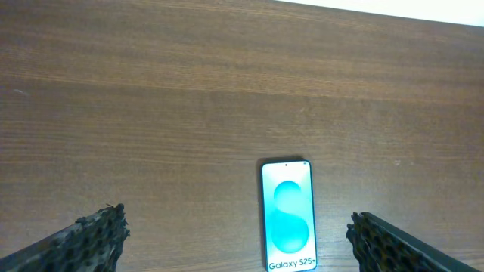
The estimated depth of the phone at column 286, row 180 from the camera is 35.2 cm.
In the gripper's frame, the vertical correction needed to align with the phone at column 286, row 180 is 13.9 cm down.
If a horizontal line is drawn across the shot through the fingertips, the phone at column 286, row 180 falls above it.
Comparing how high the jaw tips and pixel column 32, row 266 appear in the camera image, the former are higher.
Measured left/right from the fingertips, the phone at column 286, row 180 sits 6.3 cm right.
